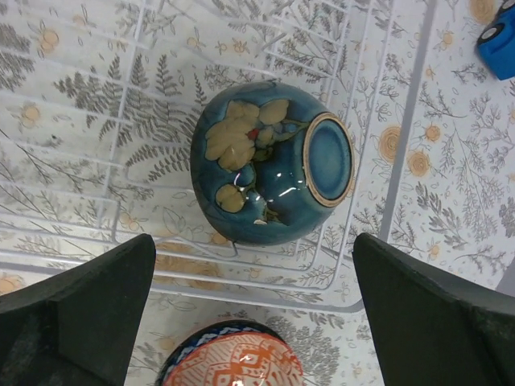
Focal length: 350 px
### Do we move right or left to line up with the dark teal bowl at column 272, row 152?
Right

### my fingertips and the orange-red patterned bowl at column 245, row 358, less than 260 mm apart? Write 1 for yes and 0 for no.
1

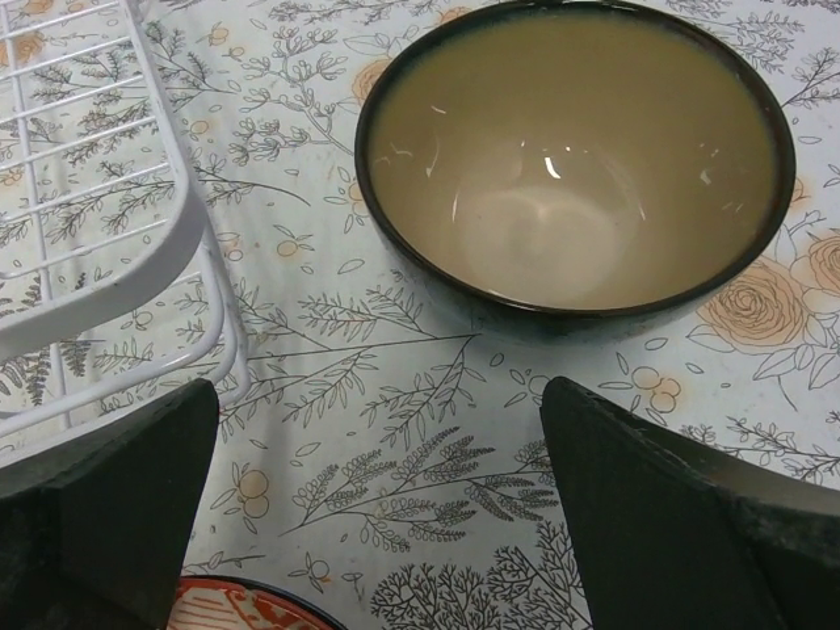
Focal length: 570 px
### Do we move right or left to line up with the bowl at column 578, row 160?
Right

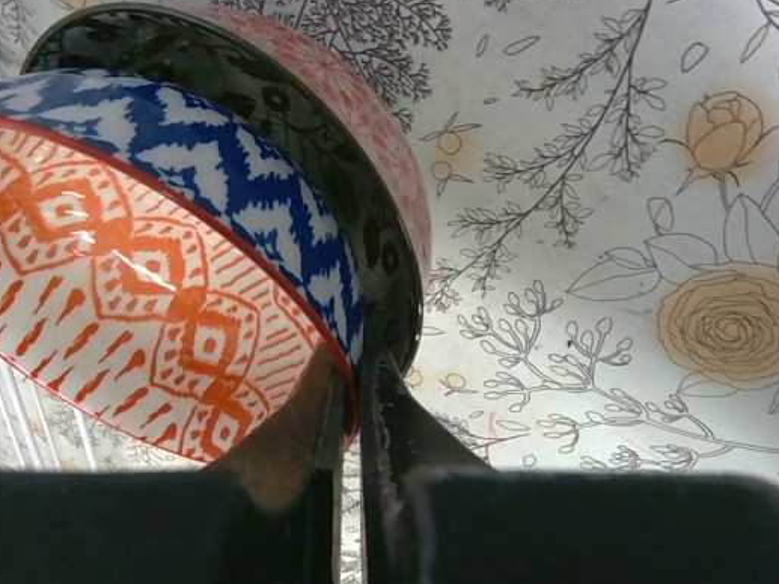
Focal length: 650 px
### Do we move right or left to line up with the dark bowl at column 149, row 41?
Left

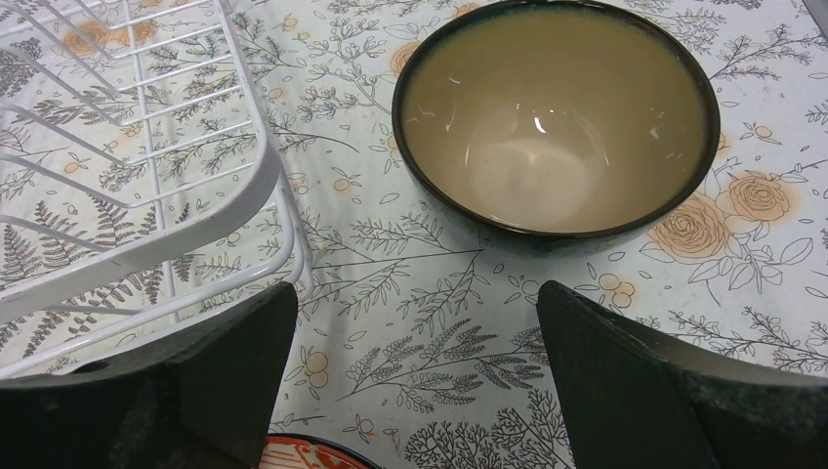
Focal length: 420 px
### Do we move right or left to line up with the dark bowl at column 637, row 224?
Right

